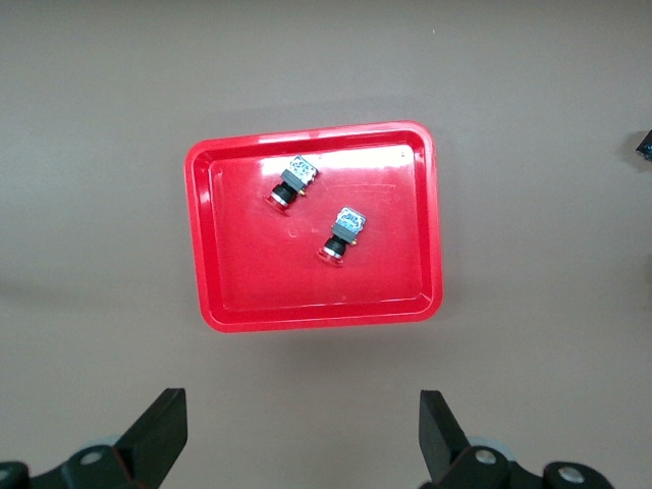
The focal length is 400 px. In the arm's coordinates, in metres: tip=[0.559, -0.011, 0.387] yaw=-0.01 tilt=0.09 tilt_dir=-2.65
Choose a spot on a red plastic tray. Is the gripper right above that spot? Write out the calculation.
Red plastic tray: pixel (263, 280)
Spot straight below the gripper: (343, 256)
Offset right in the image ~ -0.116 m
Offset up in the image ~ -0.034 m
Image right, in the arm's axes = (cos(yaw), sin(yaw)) = (cos(-0.01), sin(-0.01)) = (1.000, -0.010)
Image up, in the arm's axes = (-sin(yaw), cos(yaw)) = (0.010, 1.000)
Move = offset right * image right + offset up * image up = -0.116 * (1.000, -0.010) + (-0.034) * (0.010, 1.000) = (-0.116, -0.033) m
Goal = tip + move = (0.559, -0.011) + (-0.116, -0.033) = (0.443, -0.044) m
Distance to move = sqrt((-0.116)**2 + (-0.033)**2) = 0.121 m
Lined up (within 0.02 m)? 0.121 >= 0.02, so no
